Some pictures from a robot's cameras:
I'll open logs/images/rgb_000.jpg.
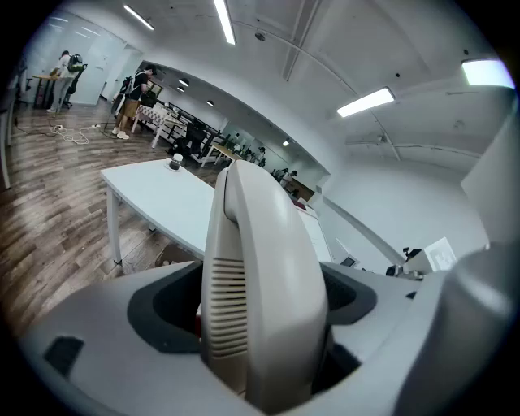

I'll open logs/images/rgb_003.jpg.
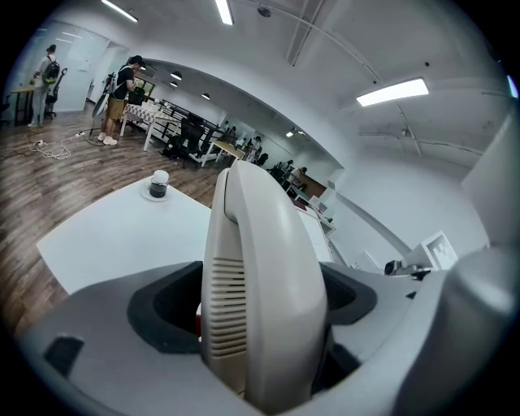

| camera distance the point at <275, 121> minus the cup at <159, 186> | 486 centimetres |
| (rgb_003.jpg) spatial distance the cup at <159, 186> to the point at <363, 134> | 403 centimetres |
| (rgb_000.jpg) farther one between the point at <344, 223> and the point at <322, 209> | the point at <322, 209> |
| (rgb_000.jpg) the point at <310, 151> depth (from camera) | 314 centimetres |
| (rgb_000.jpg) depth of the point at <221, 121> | 536 centimetres |
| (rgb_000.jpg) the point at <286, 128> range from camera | 294 centimetres |
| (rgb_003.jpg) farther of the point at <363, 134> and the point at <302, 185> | the point at <302, 185> |
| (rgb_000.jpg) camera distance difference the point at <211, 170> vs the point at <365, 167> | 108 centimetres |
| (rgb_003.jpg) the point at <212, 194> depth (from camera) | 219 centimetres |
